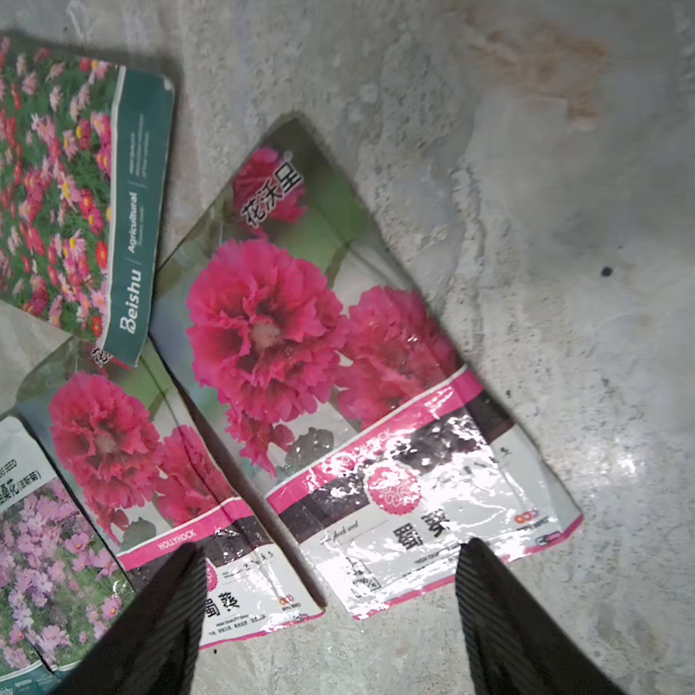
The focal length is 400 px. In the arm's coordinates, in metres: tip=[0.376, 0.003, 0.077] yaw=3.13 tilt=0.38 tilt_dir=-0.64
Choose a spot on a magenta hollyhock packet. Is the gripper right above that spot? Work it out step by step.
Magenta hollyhock packet: pixel (306, 348)
Where the gripper would land: (379, 425)
Error right in the image ≈ -0.031 m
Error up in the image ≈ 0.027 m
Image right, in the arm's axes = (cos(yaw), sin(yaw)) = (cos(3.13), sin(3.13)) = (-1.000, 0.012)
Image up, in the arm's axes = (-sin(yaw), cos(yaw)) = (-0.012, -1.000)
Move = error right * image right + error up * image up = -0.031 * (-1.000, 0.012) + 0.027 * (-0.012, -1.000) = (0.031, -0.027) m
Target = tip + move = (0.376, 0.003) + (0.031, -0.027) = (0.407, -0.024) m
Length of the move = sqrt(0.031^2 + (-0.027)^2) = 0.041 m
Lined up (within 0.02 m)? 0.041 >= 0.02, so no
